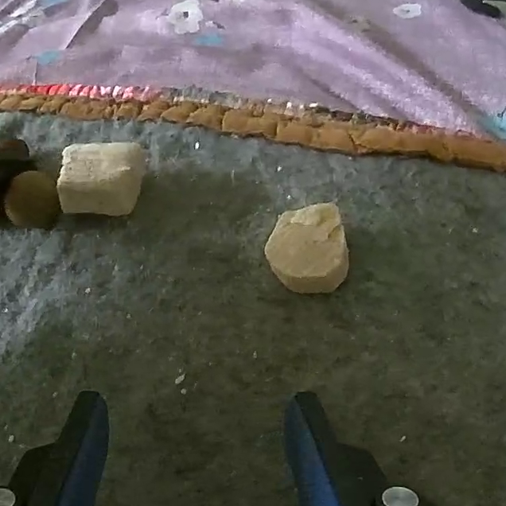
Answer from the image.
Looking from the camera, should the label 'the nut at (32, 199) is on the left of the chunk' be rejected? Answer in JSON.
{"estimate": "no"}
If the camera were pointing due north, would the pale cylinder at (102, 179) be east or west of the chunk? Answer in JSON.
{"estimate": "west"}
